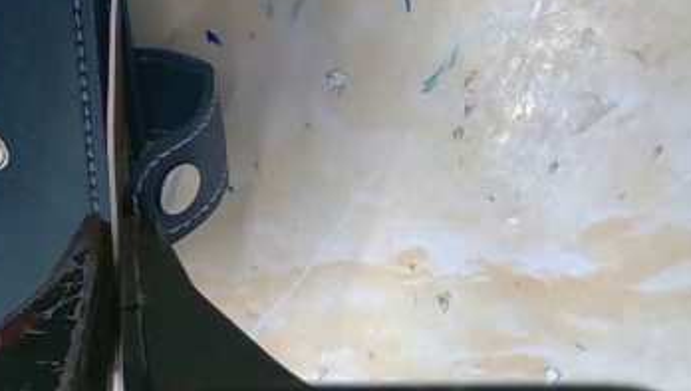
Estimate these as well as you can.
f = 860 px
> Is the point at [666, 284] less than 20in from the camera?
Yes.
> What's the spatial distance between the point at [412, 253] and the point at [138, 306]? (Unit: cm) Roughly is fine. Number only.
10
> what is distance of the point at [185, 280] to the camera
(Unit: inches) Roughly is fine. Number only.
4
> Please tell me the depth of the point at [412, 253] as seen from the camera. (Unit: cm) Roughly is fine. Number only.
19
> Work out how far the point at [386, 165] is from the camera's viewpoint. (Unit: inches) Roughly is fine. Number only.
7
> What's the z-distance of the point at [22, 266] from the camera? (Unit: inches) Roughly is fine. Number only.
7
